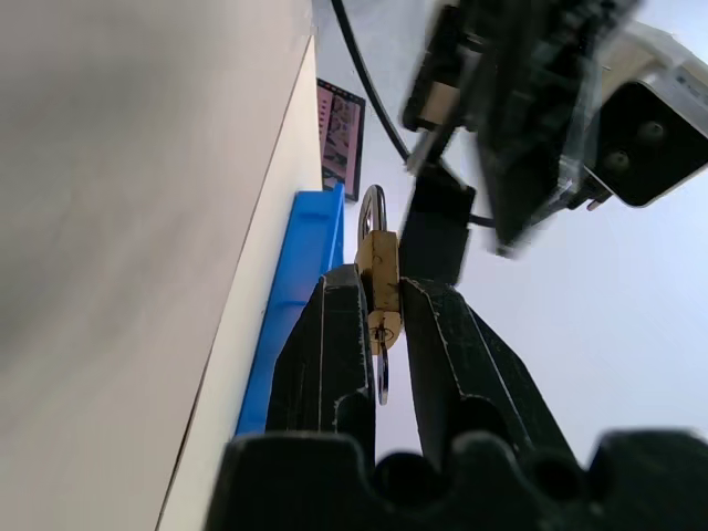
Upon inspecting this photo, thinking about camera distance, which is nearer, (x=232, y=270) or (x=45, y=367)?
(x=45, y=367)

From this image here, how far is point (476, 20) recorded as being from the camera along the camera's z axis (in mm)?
127

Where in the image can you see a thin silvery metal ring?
(383, 378)

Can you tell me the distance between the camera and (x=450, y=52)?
13.8cm

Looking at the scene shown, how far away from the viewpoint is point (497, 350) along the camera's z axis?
7.0 centimetres

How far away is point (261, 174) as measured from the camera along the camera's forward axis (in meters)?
0.43

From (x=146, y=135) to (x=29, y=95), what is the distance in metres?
0.07

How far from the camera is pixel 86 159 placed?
17.4 centimetres

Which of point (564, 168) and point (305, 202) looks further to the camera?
point (305, 202)

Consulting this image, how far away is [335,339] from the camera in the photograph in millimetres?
70

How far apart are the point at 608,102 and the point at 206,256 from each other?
0.26 metres

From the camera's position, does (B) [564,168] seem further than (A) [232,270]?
No

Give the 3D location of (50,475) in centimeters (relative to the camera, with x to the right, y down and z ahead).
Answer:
(-11.5, 8.2, 16.8)

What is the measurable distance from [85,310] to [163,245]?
7.0 centimetres

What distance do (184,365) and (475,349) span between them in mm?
263

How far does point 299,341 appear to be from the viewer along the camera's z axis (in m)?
0.07

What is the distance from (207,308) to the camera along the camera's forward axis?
32.8 cm

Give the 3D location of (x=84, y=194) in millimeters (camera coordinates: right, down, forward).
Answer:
(-106, -28, 176)
